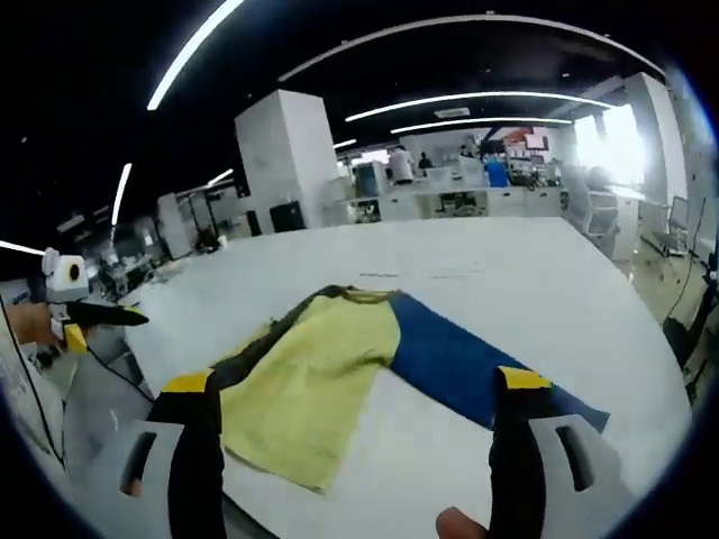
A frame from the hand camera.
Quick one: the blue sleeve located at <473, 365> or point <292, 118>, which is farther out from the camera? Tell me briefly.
Probably point <292, 118>.
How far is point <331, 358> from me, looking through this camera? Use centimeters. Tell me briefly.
Somewhere near 32.9 centimeters.
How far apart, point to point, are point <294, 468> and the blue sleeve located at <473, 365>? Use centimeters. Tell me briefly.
Best guess: 25.9 centimeters.
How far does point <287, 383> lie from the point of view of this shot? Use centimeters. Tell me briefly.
I'd estimate 31.7 centimeters.
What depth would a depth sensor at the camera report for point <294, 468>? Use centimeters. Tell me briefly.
Point <294, 468> sits about 18.6 centimeters away.
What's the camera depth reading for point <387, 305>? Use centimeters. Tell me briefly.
It's 46.6 centimeters away.
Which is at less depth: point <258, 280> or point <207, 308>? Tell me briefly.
Point <207, 308>, by the look of it.
